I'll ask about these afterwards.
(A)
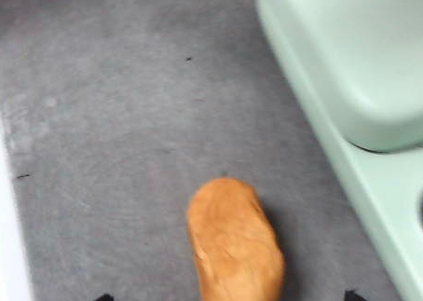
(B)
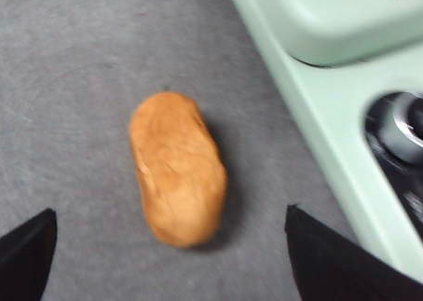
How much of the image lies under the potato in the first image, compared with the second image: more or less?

Less

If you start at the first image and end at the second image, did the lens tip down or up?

Down

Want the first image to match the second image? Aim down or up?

Down

